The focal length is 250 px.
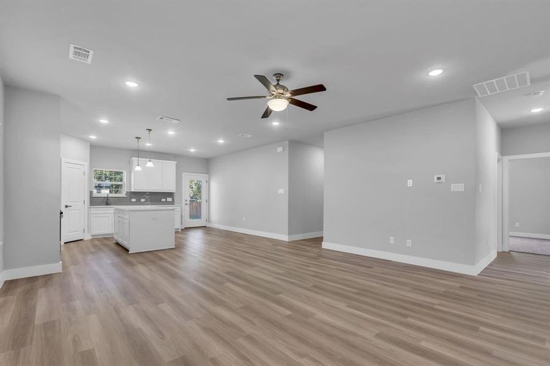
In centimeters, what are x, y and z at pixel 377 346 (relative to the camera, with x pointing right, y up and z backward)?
(86, -137, -214)

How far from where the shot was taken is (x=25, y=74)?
138 inches

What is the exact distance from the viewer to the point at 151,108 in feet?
15.8

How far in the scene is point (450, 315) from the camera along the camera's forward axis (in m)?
2.71

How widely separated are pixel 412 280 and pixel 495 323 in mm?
1268

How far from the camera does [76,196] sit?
7.27m

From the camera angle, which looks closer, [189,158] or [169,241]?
[169,241]

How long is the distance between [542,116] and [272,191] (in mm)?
6262

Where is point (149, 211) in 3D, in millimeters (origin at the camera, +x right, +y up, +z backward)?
(-2964, -687, -6023)

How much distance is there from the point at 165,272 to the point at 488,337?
421 centimetres

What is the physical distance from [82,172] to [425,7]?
8.82 meters

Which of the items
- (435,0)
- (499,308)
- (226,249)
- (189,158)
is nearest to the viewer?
(435,0)

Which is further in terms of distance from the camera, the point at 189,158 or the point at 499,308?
the point at 189,158

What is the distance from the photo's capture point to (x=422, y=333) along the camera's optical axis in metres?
2.33

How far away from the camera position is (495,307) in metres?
2.93

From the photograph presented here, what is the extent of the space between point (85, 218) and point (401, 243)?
8547 mm

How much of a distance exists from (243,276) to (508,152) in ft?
21.7

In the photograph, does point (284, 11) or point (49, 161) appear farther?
point (49, 161)

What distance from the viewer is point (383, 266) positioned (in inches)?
180

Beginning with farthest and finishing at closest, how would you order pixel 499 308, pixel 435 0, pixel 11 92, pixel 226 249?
1. pixel 226 249
2. pixel 11 92
3. pixel 499 308
4. pixel 435 0

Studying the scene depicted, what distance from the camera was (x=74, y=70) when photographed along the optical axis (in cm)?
336

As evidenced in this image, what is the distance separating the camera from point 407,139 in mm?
4926

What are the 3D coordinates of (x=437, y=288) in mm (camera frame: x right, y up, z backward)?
(2226, -1446, -3473)
